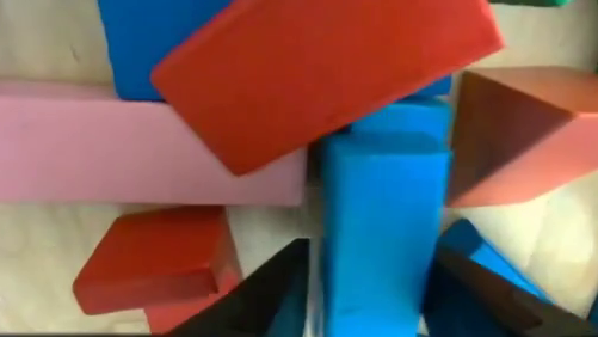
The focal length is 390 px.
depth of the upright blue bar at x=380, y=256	82 millimeters.
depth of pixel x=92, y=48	92 millimeters.
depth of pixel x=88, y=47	92 millimeters.
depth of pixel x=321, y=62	70 millimeters.
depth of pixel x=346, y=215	77 millimeters.
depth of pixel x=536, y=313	60 millimeters.
